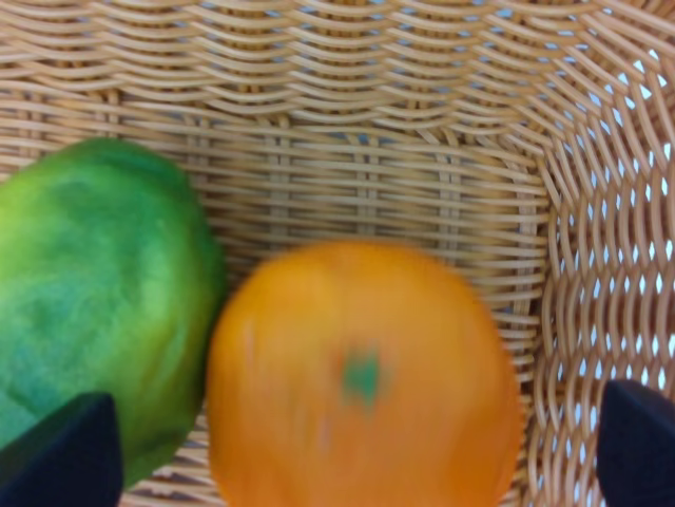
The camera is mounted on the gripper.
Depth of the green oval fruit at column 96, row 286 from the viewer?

13 centimeters

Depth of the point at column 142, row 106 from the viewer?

18 centimeters

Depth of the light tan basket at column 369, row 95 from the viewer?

18 centimeters

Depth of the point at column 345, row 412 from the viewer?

14 centimeters

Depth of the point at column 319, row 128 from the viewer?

19 centimeters

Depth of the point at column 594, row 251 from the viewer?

18 centimeters

